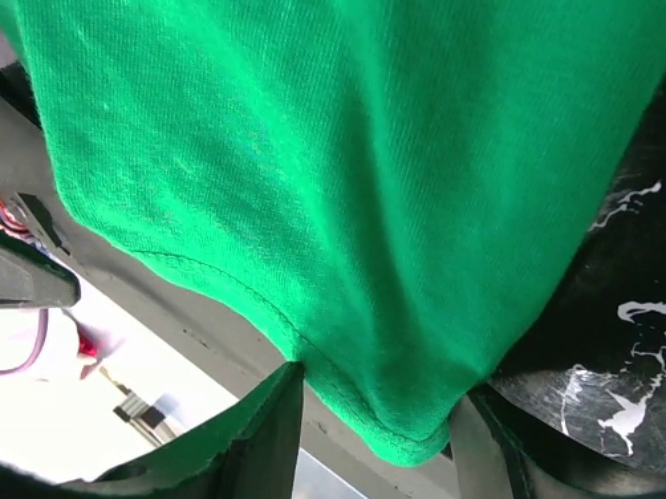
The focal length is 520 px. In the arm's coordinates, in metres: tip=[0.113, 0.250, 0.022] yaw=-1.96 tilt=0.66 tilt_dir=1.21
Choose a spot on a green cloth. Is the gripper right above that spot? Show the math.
Green cloth: pixel (369, 163)
Going straight down, the gripper lands at: (373, 373)
Offset right in the image: about 0.000 m
Offset up in the image: about 0.070 m
Image right, in the arm's axes = (cos(yaw), sin(yaw)) = (cos(-1.96), sin(-1.96)) = (-0.379, -0.925)
Image up, in the arm's axes = (-sin(yaw), cos(yaw)) = (0.925, -0.379)
Move = offset right * image right + offset up * image up = 0.000 * (-0.379, -0.925) + 0.070 * (0.925, -0.379) = (0.065, -0.027) m
Target = tip + move = (0.113, 0.250) + (0.065, -0.027) = (0.178, 0.223) m
Distance to move = sqrt(0.065^2 + (-0.027)^2) = 0.070 m
Lined up (within 0.02 m)? 0.070 >= 0.02, so no
